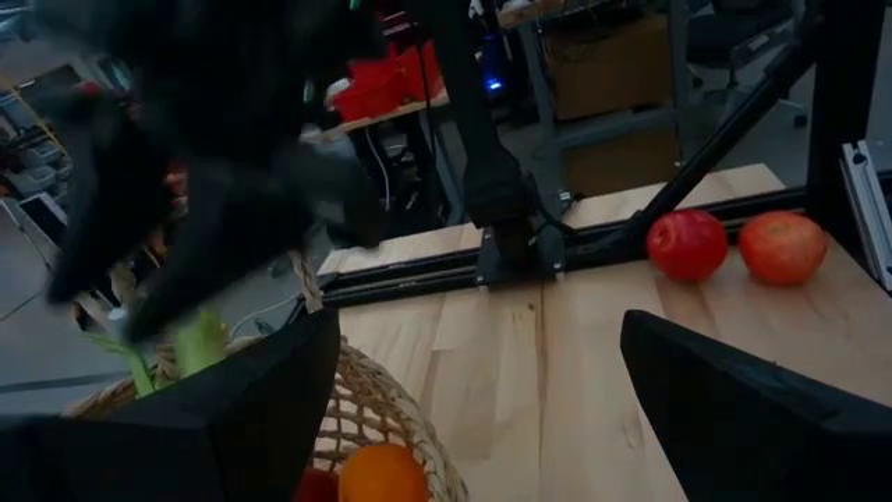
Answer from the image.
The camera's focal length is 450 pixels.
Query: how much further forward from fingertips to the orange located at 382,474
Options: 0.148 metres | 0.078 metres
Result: 0.148 metres
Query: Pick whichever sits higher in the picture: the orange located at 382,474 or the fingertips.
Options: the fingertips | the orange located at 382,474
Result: the fingertips
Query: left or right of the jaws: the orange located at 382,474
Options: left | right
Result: left
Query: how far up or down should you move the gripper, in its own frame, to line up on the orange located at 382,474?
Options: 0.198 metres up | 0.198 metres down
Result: 0.198 metres down
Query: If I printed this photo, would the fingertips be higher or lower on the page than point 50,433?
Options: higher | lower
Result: higher
